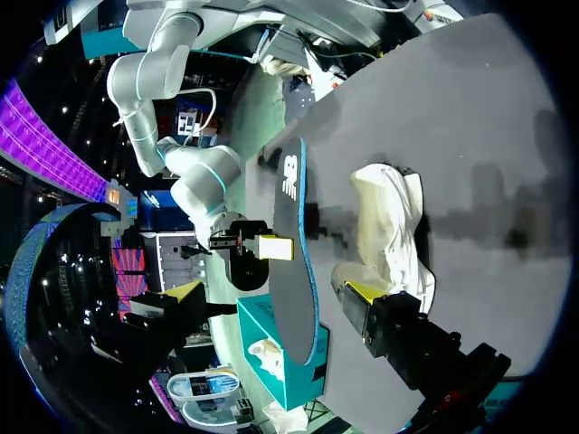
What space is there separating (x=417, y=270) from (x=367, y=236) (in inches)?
3.54

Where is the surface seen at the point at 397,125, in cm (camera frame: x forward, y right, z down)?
(27.7, 21.1, -16.8)

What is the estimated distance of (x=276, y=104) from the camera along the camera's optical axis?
89.60 inches

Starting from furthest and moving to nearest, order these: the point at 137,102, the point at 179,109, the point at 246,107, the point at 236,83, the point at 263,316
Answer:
1. the point at 179,109
2. the point at 236,83
3. the point at 246,107
4. the point at 263,316
5. the point at 137,102

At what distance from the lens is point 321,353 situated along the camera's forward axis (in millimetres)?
416

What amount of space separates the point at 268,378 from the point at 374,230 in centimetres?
66.4

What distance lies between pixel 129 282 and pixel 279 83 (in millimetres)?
6930

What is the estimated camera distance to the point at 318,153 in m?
0.478

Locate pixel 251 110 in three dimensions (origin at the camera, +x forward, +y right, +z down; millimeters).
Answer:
(3118, -590, -1950)

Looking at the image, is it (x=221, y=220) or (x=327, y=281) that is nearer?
(x=221, y=220)

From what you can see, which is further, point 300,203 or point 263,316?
point 263,316

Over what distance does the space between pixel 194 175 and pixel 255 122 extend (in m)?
2.952

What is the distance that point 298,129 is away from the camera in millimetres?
560

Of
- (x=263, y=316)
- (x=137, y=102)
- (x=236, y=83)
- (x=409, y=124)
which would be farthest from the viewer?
(x=236, y=83)

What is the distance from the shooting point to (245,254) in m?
0.282

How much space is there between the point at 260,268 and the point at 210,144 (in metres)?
6.385

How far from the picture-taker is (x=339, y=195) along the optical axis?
0.421 metres

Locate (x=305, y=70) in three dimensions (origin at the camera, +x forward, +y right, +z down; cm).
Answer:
(142.0, 21.1, -139.1)

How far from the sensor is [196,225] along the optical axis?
0.418 meters

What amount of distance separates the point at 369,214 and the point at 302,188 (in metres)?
0.121

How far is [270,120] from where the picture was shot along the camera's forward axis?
2.427 meters

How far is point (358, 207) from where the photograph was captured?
37.5 cm

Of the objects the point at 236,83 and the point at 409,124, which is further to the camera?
the point at 236,83
